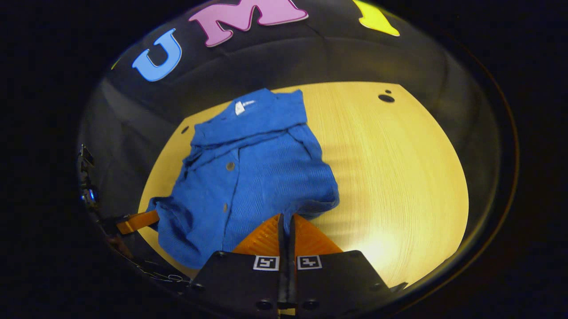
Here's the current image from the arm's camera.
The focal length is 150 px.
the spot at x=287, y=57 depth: 357 mm
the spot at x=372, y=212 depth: 181 mm
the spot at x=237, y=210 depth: 229 mm
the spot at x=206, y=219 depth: 237 mm
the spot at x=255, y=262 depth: 61 mm
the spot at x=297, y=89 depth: 428 mm
